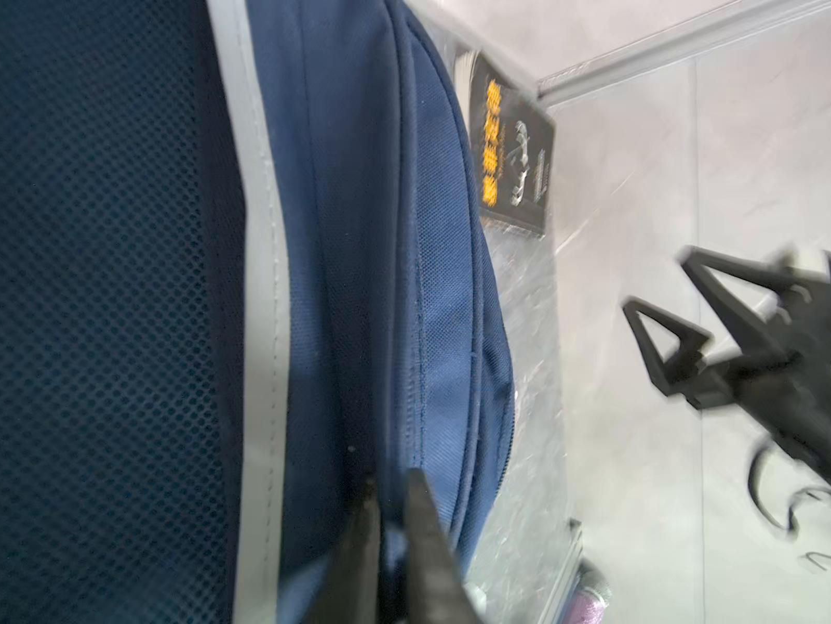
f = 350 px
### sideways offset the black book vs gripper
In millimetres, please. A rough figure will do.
Something like 141 millimeters to the right.

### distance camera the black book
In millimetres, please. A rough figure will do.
Roughly 404 millimeters.

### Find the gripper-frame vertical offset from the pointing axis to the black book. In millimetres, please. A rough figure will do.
Roughly 71 millimeters up.

